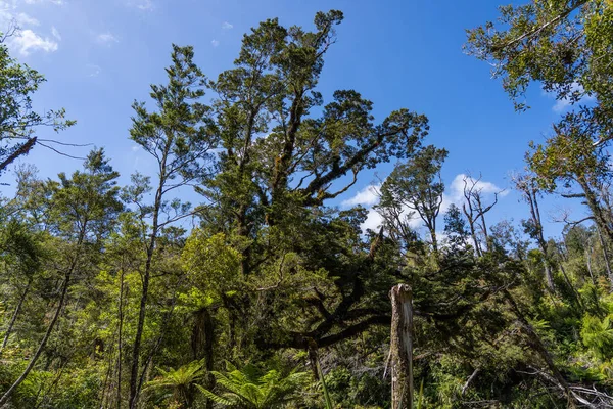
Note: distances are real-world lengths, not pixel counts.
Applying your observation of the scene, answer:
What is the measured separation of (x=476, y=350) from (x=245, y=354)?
7.05m

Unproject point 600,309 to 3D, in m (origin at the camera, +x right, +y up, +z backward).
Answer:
(14.06, -5.01, -16.02)

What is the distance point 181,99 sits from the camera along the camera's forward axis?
7.69 metres

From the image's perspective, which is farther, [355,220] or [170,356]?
[355,220]

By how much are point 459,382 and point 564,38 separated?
1222 cm

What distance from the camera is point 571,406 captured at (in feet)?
30.3

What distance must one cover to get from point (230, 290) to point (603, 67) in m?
7.69

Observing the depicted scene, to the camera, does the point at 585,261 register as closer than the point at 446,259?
No

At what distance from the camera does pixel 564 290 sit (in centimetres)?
1830

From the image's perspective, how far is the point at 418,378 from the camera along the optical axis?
14281mm

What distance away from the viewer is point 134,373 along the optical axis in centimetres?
614

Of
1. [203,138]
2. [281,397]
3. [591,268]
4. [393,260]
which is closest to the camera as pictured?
[281,397]

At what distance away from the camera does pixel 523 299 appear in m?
15.0

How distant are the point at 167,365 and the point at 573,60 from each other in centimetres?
1142

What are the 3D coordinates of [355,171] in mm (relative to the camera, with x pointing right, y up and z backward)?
(1765, 1208, -12164)

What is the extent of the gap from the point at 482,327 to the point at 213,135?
9.51 meters

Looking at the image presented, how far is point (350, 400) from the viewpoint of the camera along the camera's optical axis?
1337cm

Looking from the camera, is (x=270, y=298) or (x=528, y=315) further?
(x=528, y=315)

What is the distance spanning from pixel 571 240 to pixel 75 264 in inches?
1752

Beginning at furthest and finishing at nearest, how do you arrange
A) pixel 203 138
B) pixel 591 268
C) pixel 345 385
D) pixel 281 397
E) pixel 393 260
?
1. pixel 591 268
2. pixel 345 385
3. pixel 393 260
4. pixel 203 138
5. pixel 281 397

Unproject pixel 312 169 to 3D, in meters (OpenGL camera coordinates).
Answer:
(0.20, 1.23, -11.66)

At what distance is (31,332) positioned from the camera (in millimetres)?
11500

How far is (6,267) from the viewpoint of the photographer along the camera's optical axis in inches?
260
